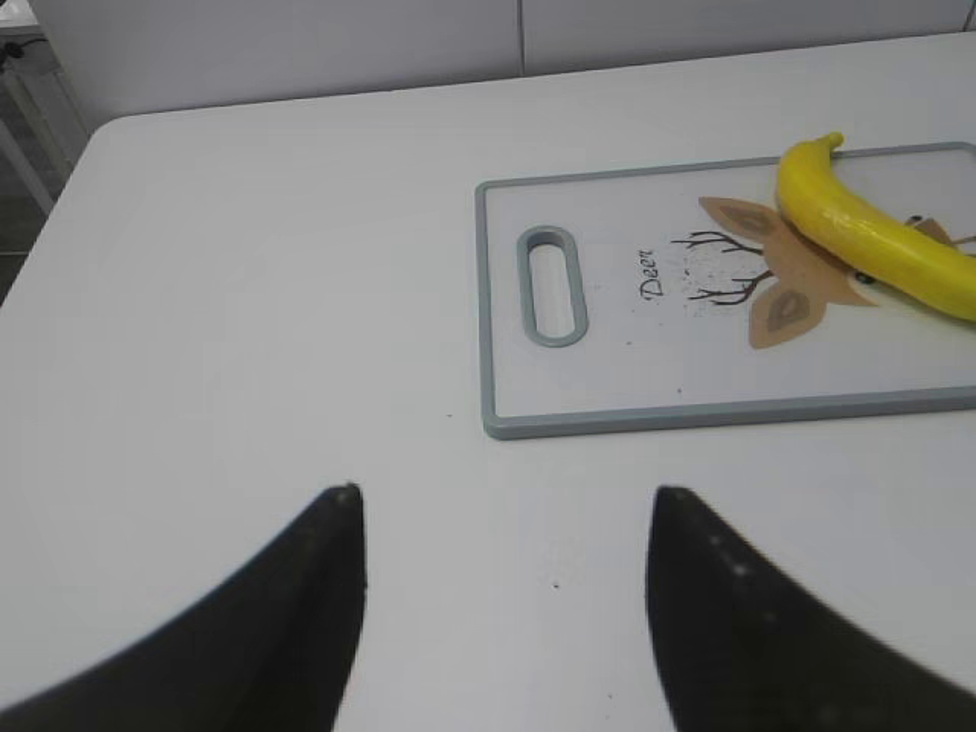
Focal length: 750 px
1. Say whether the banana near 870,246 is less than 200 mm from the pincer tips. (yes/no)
No
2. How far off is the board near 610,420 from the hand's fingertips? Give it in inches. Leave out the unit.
11.8
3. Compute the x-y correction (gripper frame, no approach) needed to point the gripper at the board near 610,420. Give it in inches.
2.4 to the right, 4.4 down
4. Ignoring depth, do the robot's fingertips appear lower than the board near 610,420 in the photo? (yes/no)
Yes
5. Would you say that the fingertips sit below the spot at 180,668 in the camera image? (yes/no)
No
